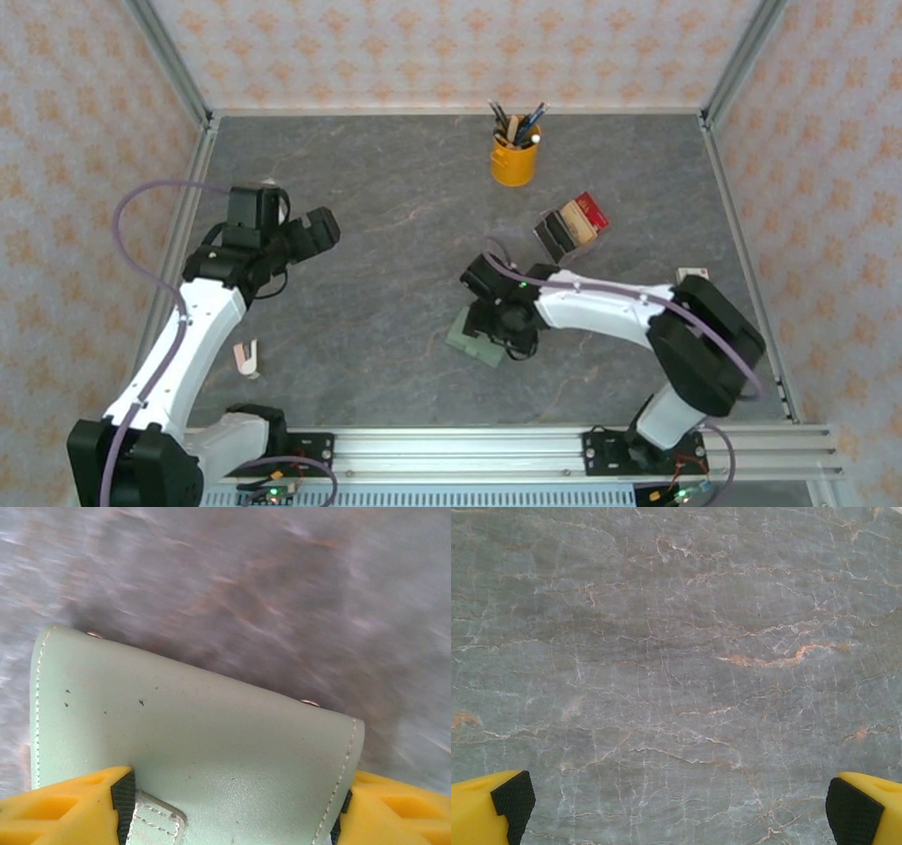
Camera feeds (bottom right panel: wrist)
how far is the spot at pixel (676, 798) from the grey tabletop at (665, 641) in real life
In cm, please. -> 13.9 cm.
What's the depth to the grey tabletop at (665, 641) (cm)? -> 28.5 cm.
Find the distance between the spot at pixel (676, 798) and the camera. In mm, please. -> 259 mm.
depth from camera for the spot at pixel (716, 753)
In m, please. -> 0.278 m.
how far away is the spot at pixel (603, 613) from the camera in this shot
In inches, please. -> 10.7 in.
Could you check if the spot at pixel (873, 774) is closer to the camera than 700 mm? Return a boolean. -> True
